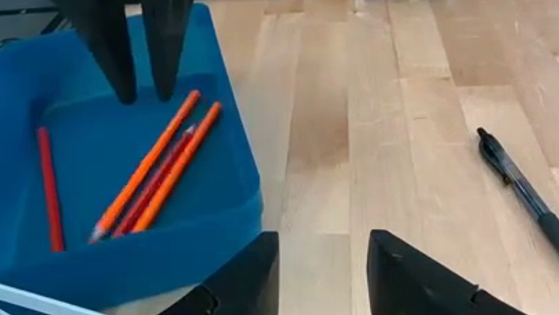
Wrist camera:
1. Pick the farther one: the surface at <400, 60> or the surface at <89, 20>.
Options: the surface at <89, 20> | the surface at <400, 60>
the surface at <400, 60>
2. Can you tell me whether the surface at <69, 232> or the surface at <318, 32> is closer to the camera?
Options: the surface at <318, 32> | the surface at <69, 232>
the surface at <69, 232>
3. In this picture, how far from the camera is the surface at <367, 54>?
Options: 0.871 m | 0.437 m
0.437 m
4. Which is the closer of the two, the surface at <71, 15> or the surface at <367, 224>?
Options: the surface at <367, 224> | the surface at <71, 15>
the surface at <71, 15>
